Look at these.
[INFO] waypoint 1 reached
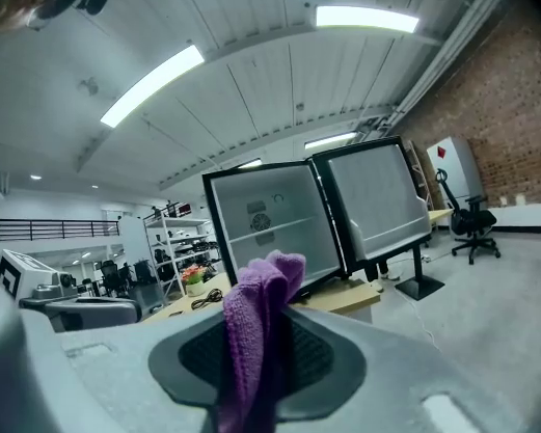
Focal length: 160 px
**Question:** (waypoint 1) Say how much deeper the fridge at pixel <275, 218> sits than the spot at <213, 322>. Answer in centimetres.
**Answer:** About 65.7 cm.

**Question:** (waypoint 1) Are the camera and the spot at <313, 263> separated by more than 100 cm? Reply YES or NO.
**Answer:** NO.

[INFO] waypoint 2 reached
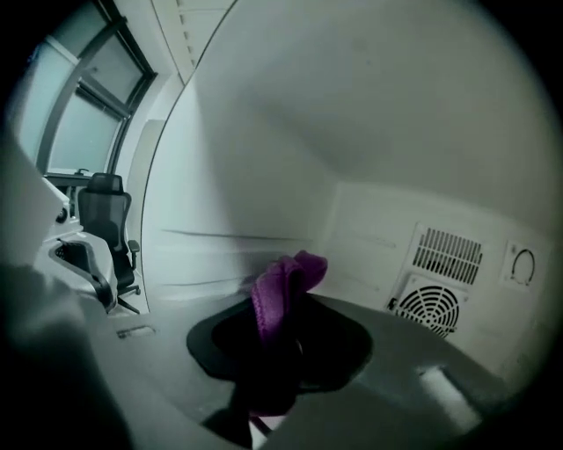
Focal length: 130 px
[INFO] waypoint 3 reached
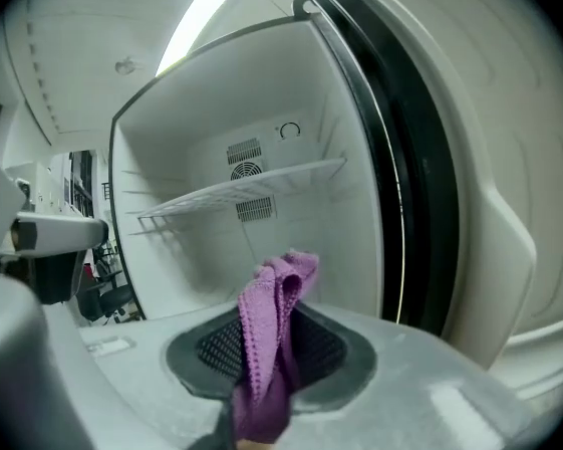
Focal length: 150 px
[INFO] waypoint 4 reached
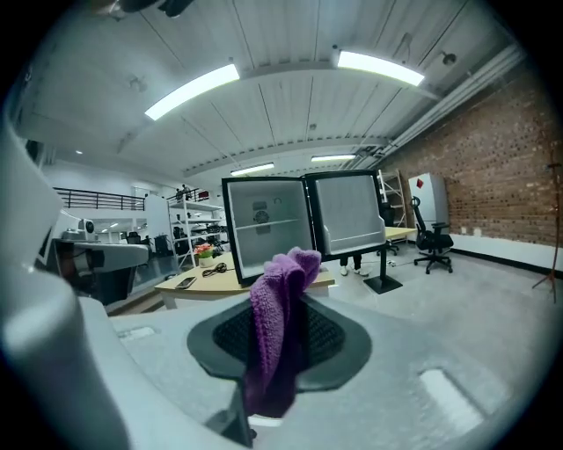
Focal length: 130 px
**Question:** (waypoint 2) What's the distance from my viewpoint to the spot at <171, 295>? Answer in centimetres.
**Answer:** About 7.8 cm.

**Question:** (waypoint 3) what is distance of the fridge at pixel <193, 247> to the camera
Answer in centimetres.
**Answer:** About 36.2 cm.

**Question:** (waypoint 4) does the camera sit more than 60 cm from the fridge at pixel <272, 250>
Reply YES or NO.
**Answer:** YES.

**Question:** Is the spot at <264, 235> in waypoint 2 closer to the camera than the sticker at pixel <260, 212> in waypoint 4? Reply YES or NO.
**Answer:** YES.

